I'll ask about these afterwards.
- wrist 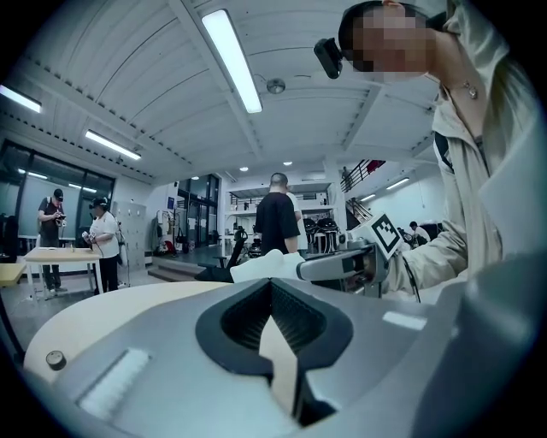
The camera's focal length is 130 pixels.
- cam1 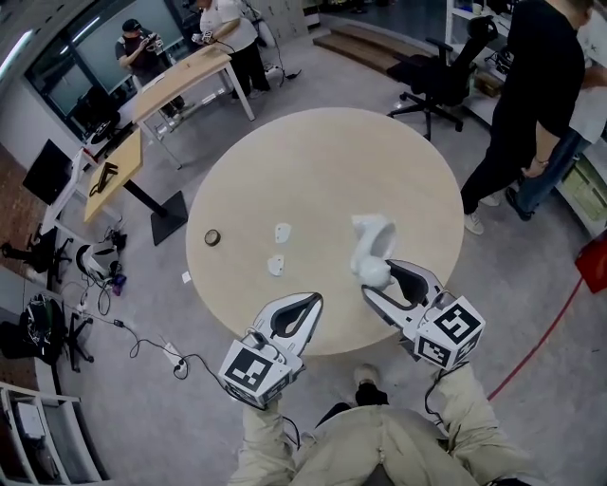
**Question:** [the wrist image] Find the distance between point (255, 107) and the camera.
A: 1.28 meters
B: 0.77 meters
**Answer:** A

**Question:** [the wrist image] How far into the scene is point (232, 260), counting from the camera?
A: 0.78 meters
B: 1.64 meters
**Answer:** B

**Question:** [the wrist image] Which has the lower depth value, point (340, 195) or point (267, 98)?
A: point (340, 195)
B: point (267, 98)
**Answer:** B

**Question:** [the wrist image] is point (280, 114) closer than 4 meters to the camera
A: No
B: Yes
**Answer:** B

